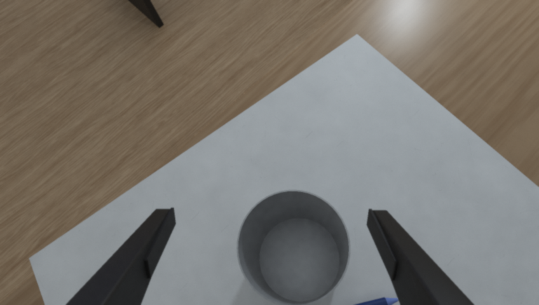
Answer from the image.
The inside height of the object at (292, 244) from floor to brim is 9.5 cm.
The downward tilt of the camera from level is 65 deg.
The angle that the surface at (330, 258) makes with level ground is 0 deg.
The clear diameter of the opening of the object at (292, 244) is 8.2 cm.
